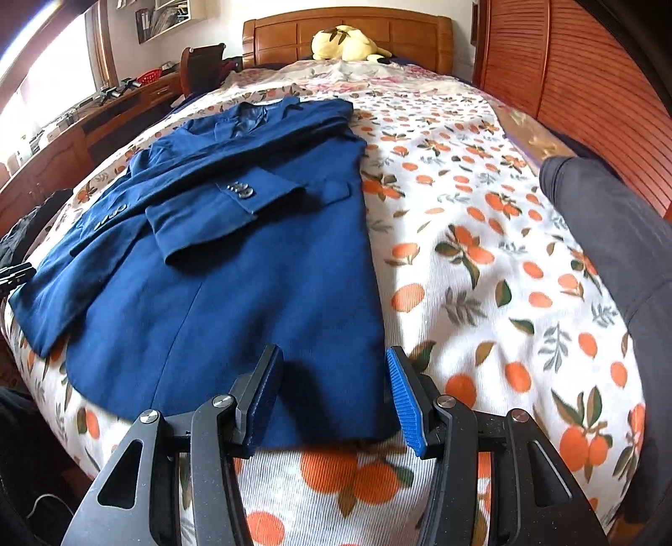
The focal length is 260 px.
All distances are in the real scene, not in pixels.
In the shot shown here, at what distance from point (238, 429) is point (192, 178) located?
285mm

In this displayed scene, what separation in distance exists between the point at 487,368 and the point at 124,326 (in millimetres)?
215

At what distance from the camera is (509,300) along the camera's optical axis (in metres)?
0.146

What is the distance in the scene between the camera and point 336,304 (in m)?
0.142

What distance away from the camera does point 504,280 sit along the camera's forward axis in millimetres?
158

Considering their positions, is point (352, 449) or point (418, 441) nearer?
point (418, 441)

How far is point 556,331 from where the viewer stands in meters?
0.125

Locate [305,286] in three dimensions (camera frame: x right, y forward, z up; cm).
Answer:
(-1.7, 15.3, 0.1)

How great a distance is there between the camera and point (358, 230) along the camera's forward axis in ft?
0.592

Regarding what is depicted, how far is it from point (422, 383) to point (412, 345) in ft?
0.133

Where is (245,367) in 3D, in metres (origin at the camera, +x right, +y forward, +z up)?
(-0.044, 0.120, -0.039)

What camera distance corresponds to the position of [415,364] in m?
0.122

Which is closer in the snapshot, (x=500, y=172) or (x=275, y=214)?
(x=275, y=214)

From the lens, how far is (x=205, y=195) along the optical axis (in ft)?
0.780

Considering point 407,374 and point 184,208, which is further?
point 184,208

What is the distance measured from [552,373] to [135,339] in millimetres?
249

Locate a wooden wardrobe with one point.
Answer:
(588, 84)

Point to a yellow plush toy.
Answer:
[348, 43]

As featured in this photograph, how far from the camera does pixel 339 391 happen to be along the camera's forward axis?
0.113 meters
